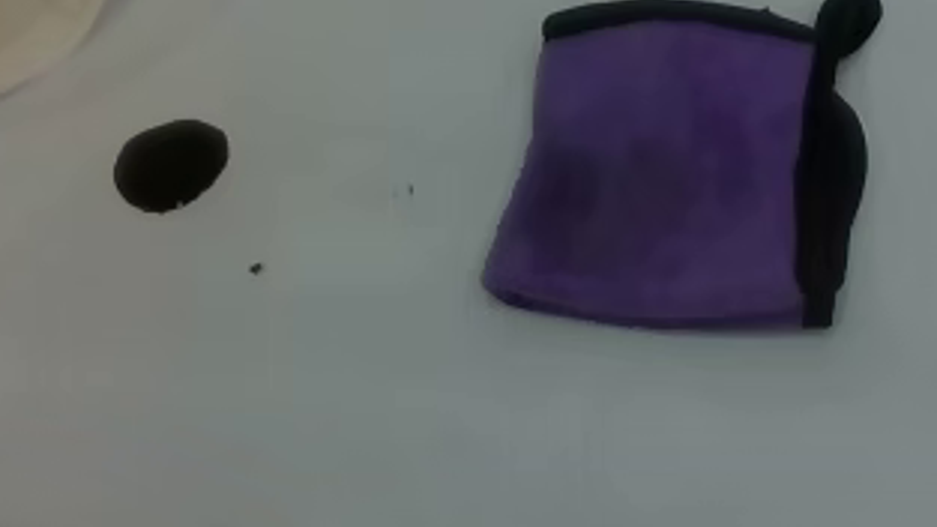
Please work out how wide the purple rag is. [cm] 10.8
What's the depth to the purple rag (cm)? 58.5
